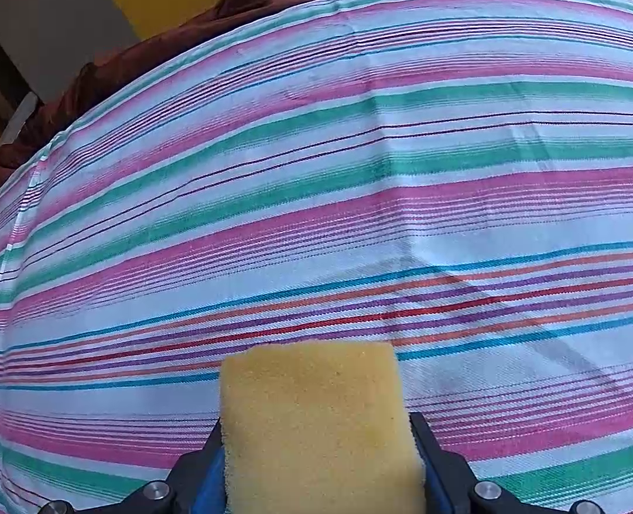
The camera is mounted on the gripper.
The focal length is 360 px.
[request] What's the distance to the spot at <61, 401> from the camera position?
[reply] about 16.2 cm
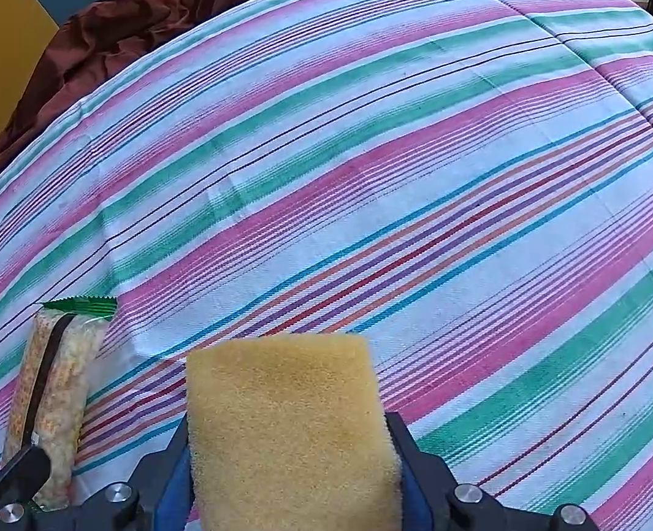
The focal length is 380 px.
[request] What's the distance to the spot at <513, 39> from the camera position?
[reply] about 20.0 cm
